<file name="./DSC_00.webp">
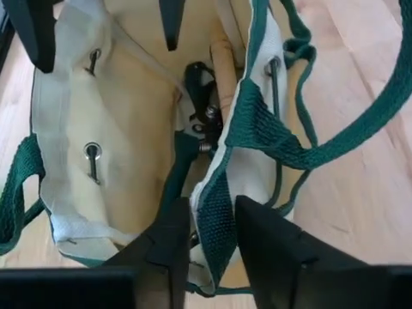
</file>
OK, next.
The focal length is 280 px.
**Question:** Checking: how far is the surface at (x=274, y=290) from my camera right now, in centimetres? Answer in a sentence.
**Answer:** The depth at the surface at (x=274, y=290) is 7.2 cm.

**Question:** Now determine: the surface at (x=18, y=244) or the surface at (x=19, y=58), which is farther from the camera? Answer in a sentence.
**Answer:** Of the surface at (x=18, y=244) and the surface at (x=19, y=58), the more remote from the camera is the surface at (x=19, y=58).

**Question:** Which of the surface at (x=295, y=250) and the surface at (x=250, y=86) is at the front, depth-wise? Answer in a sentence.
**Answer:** Checking the surface at (x=295, y=250) against the surface at (x=250, y=86), the one with less depth is the surface at (x=295, y=250).

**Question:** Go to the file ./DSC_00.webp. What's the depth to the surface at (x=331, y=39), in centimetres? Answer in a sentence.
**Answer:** The z-distance from the camera to the surface at (x=331, y=39) is 28.7 cm.

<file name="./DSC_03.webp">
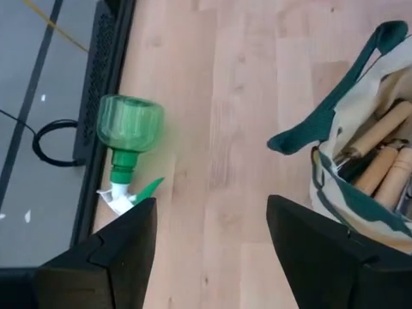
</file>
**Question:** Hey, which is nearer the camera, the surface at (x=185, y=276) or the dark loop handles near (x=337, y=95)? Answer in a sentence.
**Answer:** Of the surface at (x=185, y=276) and the dark loop handles near (x=337, y=95), the camera is closer to the dark loop handles near (x=337, y=95).

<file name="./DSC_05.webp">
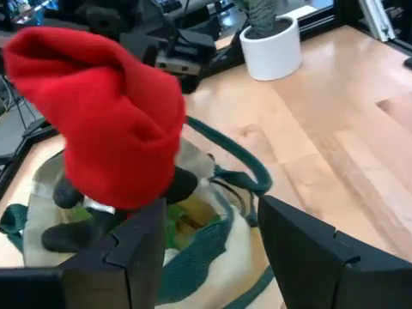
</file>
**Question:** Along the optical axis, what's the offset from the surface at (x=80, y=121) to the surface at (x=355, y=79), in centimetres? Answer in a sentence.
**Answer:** Along the optical axis, the surface at (x=355, y=79) is offset behind the surface at (x=80, y=121) by 31.0 cm.

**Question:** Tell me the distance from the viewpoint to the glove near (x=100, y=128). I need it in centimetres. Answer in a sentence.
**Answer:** The range from the camera to the glove near (x=100, y=128) is 11.4 cm.

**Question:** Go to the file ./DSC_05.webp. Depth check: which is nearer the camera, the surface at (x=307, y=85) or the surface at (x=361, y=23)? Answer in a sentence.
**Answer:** The surface at (x=307, y=85) and the surface at (x=361, y=23) differ in depth, and the closer of them is the surface at (x=307, y=85).

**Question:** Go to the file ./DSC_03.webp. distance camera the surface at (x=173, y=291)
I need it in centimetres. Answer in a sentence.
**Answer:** Seen from the camera, the surface at (x=173, y=291) lies at a depth of 33.4 cm.

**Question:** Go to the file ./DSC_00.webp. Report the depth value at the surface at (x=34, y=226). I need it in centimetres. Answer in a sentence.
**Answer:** The surface at (x=34, y=226) has a depth from the camera of 28.2 cm.

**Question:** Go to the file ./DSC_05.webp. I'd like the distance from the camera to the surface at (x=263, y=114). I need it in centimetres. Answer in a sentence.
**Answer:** The estimated depth of the surface at (x=263, y=114) from the camera is 42.9 cm.

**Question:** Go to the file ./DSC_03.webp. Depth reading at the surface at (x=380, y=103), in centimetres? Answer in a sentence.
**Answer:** The distance between the lens and the surface at (x=380, y=103) is 32.8 cm.

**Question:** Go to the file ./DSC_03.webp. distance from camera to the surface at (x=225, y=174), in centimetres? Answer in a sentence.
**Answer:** Seen from the camera, the surface at (x=225, y=174) lies at a depth of 37.3 cm.

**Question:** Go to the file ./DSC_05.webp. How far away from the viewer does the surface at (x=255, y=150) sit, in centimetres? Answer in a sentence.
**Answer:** Looking through the camera, the surface at (x=255, y=150) is about 37.7 cm away.

